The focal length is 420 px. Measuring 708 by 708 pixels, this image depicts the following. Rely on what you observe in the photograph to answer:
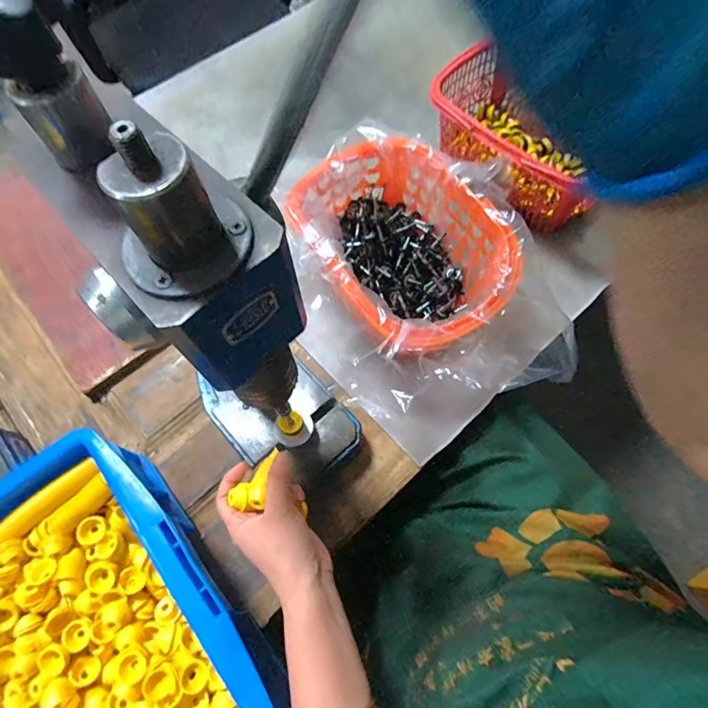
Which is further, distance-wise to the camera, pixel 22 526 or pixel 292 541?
pixel 22 526

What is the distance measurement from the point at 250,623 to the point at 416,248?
47.3cm

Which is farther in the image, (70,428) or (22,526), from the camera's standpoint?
(70,428)

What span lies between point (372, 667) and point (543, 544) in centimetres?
21.0

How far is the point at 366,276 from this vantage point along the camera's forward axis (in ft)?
1.78

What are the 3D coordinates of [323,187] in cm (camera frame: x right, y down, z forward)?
(-3.9, -20.9, 53.7)

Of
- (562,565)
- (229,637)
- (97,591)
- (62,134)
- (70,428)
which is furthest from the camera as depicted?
(70,428)

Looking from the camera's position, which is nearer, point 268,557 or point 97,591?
point 268,557

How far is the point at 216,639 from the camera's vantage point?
1.064 feet

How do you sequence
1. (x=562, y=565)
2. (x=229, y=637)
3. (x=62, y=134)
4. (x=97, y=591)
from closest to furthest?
(x=62, y=134) → (x=229, y=637) → (x=97, y=591) → (x=562, y=565)

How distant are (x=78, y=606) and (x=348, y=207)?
0.53 metres

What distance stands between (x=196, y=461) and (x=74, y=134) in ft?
1.31

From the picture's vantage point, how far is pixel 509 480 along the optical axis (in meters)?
0.51

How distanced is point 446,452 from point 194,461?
315 mm

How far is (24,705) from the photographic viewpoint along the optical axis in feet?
1.13

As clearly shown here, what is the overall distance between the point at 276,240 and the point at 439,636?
376 millimetres

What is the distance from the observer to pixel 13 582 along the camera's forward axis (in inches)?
14.98

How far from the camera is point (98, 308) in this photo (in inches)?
7.47

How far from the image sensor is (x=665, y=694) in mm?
207

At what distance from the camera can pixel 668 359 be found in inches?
10.69

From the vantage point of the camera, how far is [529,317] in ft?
1.90

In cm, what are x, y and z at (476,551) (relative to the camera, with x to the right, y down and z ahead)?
(13.2, 21.4, 45.6)

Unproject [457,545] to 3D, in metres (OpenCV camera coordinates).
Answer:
(0.115, 0.214, 0.470)
